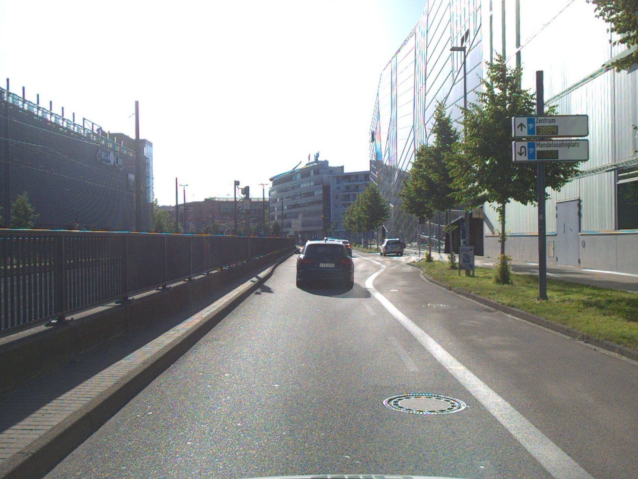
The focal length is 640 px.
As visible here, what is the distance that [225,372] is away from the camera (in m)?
7.59

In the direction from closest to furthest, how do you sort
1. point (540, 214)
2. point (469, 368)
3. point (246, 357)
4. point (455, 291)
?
point (469, 368)
point (246, 357)
point (455, 291)
point (540, 214)

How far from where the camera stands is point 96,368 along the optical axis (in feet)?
22.4

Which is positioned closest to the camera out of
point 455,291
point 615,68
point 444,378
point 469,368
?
point 444,378

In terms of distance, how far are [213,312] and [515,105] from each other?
12217 mm

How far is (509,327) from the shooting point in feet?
37.2

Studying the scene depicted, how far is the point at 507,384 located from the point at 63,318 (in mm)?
4948

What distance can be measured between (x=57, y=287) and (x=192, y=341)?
2.48 m

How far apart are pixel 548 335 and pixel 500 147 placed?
10.0 metres

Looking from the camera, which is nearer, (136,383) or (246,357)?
(136,383)

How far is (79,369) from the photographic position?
22.2 feet

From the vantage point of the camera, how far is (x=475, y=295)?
56.2 feet

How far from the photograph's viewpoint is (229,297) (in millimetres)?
15069

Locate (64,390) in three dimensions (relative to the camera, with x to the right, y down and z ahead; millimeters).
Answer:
(-2280, 1293, 5820)

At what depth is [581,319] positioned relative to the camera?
1133 centimetres

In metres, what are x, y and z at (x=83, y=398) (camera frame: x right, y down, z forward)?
(-2.01, 1.29, 5.52)

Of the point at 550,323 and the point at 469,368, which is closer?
the point at 469,368

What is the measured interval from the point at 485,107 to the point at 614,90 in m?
6.45

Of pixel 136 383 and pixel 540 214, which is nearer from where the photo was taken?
pixel 136 383

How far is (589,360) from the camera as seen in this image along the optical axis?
8.30 m

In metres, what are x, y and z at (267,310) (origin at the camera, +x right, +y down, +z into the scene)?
(-1.10, 1.44, 13.78)

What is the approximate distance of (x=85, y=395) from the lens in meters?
5.70

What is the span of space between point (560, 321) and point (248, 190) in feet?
58.4
